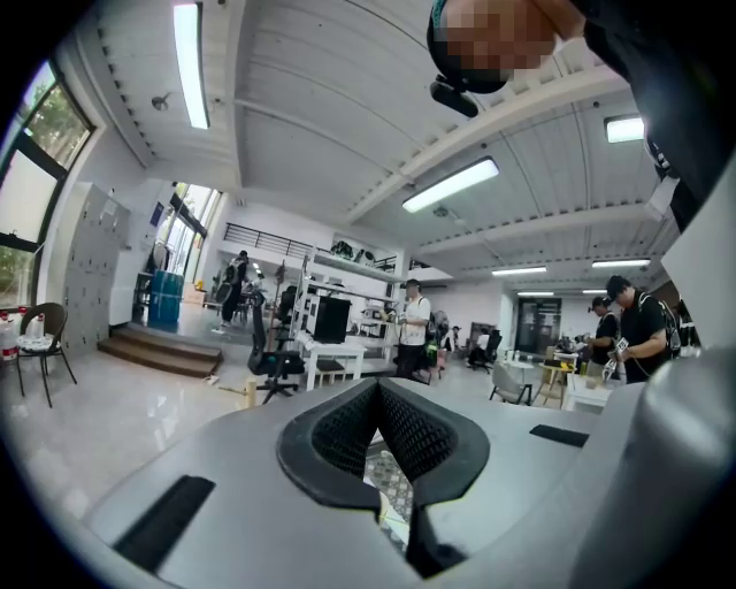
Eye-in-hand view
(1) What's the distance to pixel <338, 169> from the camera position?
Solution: 1.9m
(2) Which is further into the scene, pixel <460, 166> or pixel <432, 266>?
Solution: pixel <432, 266>
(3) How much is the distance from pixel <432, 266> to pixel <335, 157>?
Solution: 3.4m
